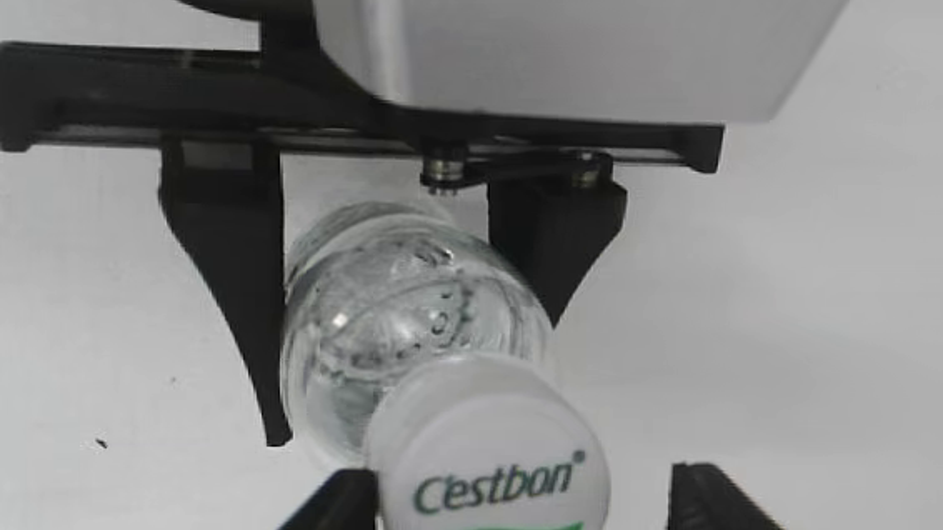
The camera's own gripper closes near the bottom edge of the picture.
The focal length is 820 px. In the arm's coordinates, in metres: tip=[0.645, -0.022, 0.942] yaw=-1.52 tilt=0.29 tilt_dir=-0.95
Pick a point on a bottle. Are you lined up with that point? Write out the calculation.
Bottle: pixel (402, 344)
Spot straight below the gripper: (529, 527)
Gap right in the image: about -0.013 m
Gap up in the image: about 0.020 m
Image right, in the arm's axes = (cos(yaw), sin(yaw)) = (cos(-1.52), sin(-1.52)) = (0.051, -0.999)
Image up, in the arm's axes = (-sin(yaw), cos(yaw)) = (0.999, 0.051)
Move = gap right * image right + gap up * image up = -0.013 * (0.051, -0.999) + 0.020 * (0.999, 0.051) = (0.019, 0.014) m
Goal = tip + move = (0.645, -0.022) + (0.019, 0.014) = (0.664, -0.008) m
Length of the move = sqrt(0.019^2 + 0.014^2) = 0.024 m
Lined up (within 0.02 m)? 0.024 >= 0.02, so no
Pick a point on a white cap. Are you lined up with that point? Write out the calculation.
White cap: pixel (493, 482)
Spot straight below the gripper: (529, 527)
Gap right in the image: about -0.008 m
Gap up in the image: about 0.014 m
Image right, in the arm's axes = (cos(yaw), sin(yaw)) = (cos(-1.52), sin(-1.52)) = (0.051, -0.999)
Image up, in the arm's axes = (-sin(yaw), cos(yaw)) = (0.999, 0.051)
Move = gap right * image right + gap up * image up = -0.008 * (0.051, -0.999) + 0.014 * (0.999, 0.051) = (0.014, 0.009) m
Goal = tip + move = (0.645, -0.022) + (0.014, 0.009) = (0.659, -0.013) m
Length of the move = sqrt(0.014^2 + 0.009^2) = 0.017 m
Lined up (within 0.02 m)? 0.017 < 0.02, so yes
